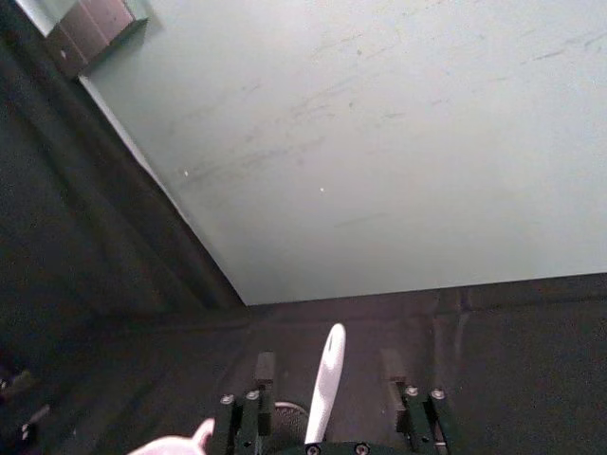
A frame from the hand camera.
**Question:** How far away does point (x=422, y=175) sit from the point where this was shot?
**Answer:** 0.688 meters

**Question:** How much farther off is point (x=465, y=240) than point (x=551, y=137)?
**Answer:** 0.157 meters

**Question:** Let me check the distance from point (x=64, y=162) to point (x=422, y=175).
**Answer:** 0.787 meters

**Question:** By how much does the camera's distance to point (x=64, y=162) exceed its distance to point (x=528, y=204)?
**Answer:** 0.204 meters

